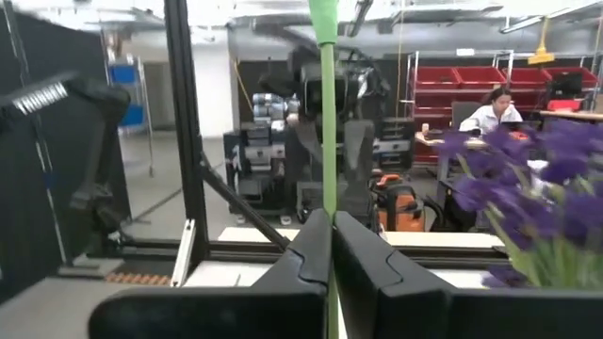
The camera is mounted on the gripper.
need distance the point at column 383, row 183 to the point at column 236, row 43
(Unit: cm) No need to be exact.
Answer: Roughly 333 centimetres
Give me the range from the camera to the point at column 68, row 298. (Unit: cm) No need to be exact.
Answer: Roughly 184 centimetres
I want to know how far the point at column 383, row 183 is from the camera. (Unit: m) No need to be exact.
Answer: Roughly 2.13 metres
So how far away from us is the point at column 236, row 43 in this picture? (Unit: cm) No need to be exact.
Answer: Roughly 438 centimetres
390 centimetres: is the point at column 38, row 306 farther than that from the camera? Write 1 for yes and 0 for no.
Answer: 0
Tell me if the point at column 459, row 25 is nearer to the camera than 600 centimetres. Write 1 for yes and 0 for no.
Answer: 1
